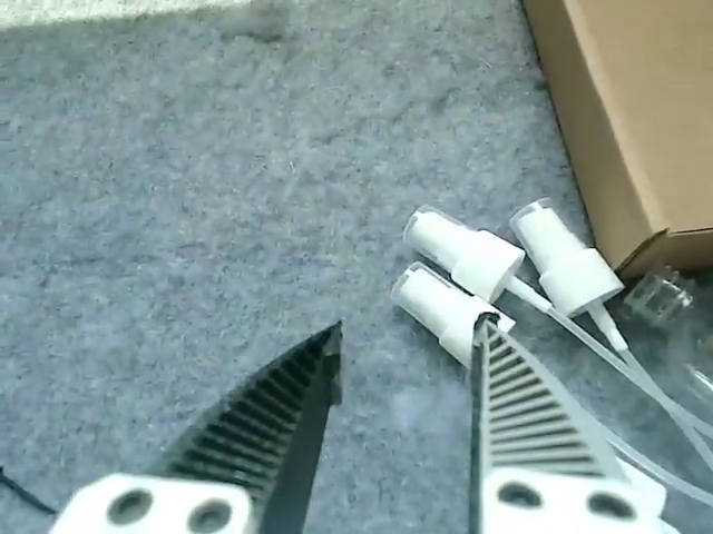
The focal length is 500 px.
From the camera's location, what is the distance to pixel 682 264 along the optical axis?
167mm

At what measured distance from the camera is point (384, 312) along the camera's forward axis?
0.633 ft

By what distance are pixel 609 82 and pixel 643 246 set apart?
5.6 cm

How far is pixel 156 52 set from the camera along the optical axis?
254mm

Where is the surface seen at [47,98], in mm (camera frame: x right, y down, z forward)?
(-156, -84, 254)

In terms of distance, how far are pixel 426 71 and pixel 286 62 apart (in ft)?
0.217

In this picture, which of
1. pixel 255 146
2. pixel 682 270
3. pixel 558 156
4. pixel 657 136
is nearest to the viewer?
pixel 657 136

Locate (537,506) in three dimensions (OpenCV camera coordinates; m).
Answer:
(0.027, 0.036, 0.074)

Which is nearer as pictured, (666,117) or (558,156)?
(666,117)

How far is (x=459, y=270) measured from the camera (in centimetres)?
17.7

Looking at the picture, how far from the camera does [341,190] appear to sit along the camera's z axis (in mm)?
213

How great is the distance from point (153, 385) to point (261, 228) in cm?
7.5

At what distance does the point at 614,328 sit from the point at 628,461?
0.141 feet

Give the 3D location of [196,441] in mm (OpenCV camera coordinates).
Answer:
(-29, 32, 92)

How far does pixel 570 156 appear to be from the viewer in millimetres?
199

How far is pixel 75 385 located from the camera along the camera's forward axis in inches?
7.92

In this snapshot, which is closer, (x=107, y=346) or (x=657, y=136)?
(x=657, y=136)

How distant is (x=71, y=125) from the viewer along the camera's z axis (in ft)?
0.807

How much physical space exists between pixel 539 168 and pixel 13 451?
236 millimetres

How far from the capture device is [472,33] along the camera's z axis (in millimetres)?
230

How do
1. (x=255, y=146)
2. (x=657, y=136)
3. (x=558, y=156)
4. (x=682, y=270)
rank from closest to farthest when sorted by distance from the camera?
(x=657, y=136) < (x=682, y=270) < (x=558, y=156) < (x=255, y=146)

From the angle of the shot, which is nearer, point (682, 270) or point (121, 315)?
point (682, 270)

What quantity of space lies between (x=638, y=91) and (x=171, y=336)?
0.624 feet
